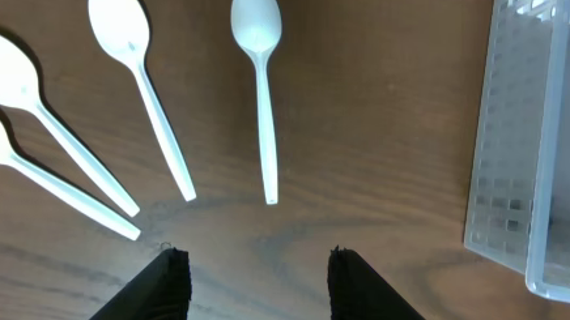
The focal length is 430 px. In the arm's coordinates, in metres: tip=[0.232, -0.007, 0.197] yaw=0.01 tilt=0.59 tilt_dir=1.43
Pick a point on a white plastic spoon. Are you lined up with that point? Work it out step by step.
White plastic spoon: pixel (255, 11)
Going straight down, the gripper lands at: (223, 207)
Error right in the picture ≈ 0.021 m
Error up in the picture ≈ 0.144 m
Picture right, in the arm's axes = (cos(yaw), sin(yaw)) = (cos(0.01), sin(0.01)) = (1.000, 0.010)
Picture up, in the arm's axes = (-sin(yaw), cos(yaw)) = (-0.010, 1.000)
Move = error right × picture right + error up × picture up = 0.021 × (1.000, 0.010) + 0.144 × (-0.010, 1.000) = (0.020, 0.144) m
Goal = tip + move = (0.232, -0.007) + (0.020, 0.144) = (0.252, 0.137) m
Length of the move = √(0.020² + 0.144²) = 0.145 m
Lined up (within 0.02 m)? 0.145 ≥ 0.02, so no
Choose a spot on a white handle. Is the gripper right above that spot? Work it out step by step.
White handle: pixel (69, 193)
Going straight down, the gripper lands at: (223, 207)
Error right in the picture ≈ -0.107 m
Error up in the picture ≈ 0.009 m
Picture right, in the arm's axes = (cos(yaw), sin(yaw)) = (cos(0.01), sin(0.01)) = (1.000, 0.010)
Picture up, in the arm's axes = (-sin(yaw), cos(yaw)) = (-0.010, 1.000)
Move = error right × picture right + error up × picture up = -0.107 × (1.000, 0.010) + 0.009 × (-0.010, 1.000) = (-0.107, 0.008) m
Goal = tip + move = (0.232, -0.007) + (-0.107, 0.008) = (0.125, 0.001) m
Length of the move = √((-0.107)² + 0.008²) = 0.107 m
Lined up (within 0.02 m)? 0.107 ≥ 0.02, so no
